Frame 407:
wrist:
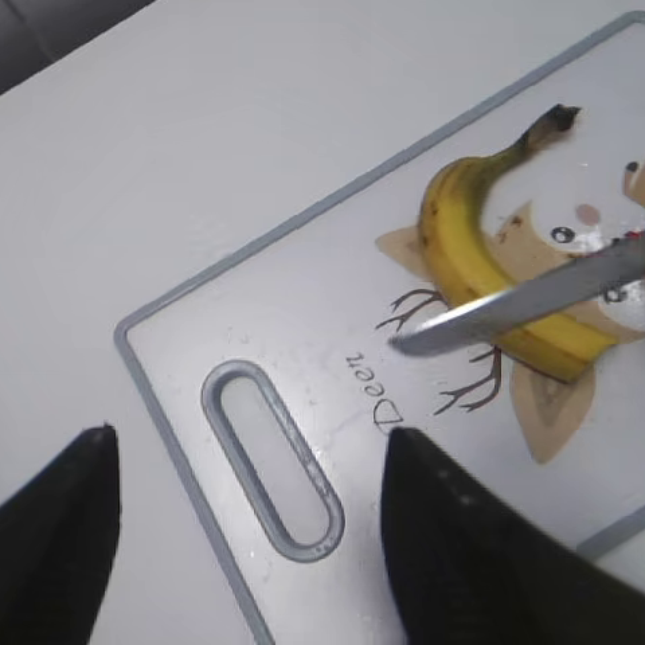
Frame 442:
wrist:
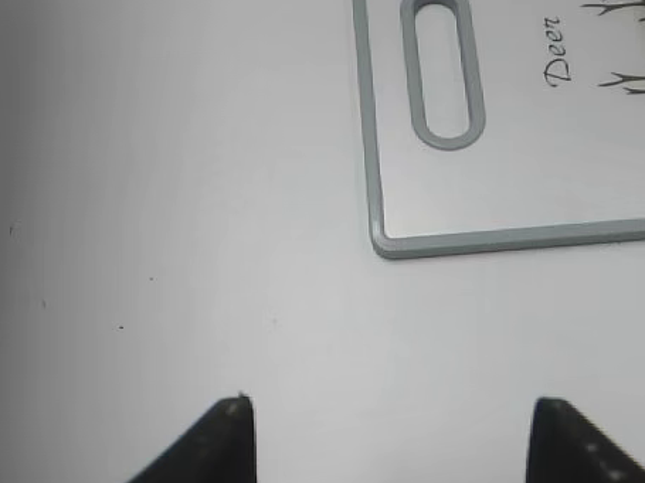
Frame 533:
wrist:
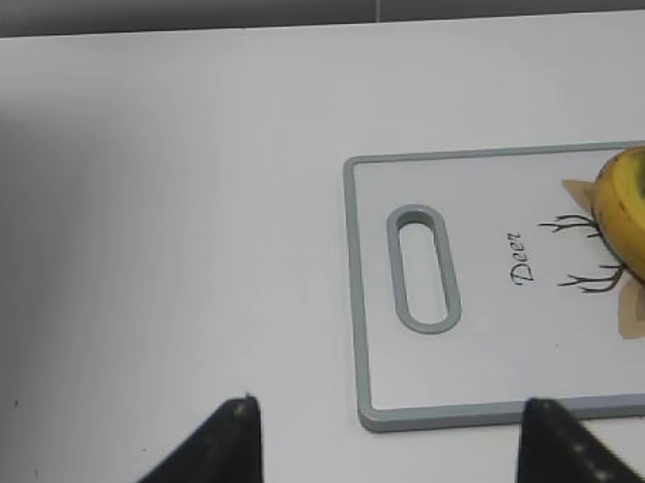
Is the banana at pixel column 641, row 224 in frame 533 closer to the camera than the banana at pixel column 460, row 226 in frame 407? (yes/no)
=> No.
